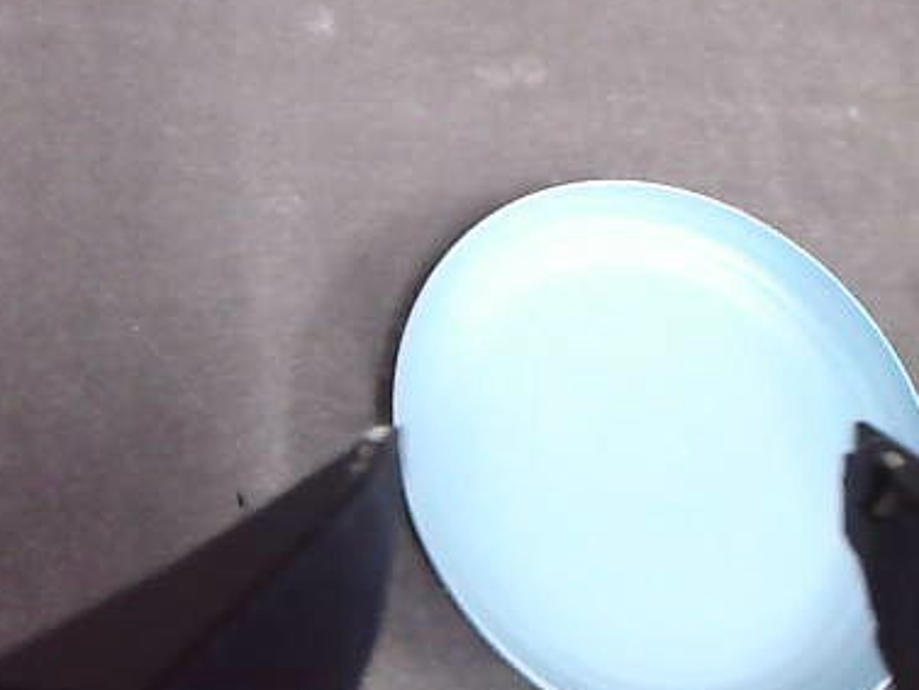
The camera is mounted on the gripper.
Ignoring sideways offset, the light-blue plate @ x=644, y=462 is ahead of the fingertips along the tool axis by 8.7 inches.
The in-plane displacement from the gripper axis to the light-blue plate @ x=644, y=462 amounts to 0.3 inches to the right and 5.4 inches down.
